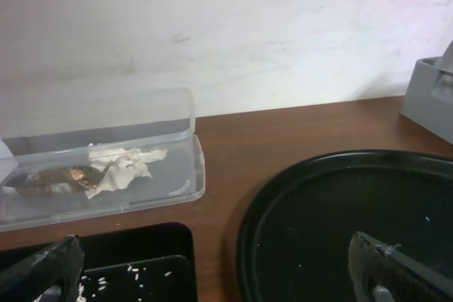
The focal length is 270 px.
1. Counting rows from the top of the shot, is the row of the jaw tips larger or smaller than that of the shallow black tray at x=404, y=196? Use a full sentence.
The row number is larger for the jaw tips.
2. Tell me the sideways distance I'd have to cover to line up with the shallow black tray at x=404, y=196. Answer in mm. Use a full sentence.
Measured sideways from the fingers, the position of the shallow black tray at x=404, y=196 is 237 mm right.
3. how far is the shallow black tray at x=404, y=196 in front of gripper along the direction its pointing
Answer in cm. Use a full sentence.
Looking down the gripper's axis, the fingertips are behind the shallow black tray at x=404, y=196 by 21.3 cm.
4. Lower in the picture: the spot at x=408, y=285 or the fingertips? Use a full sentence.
The spot at x=408, y=285 is lower in the picture.
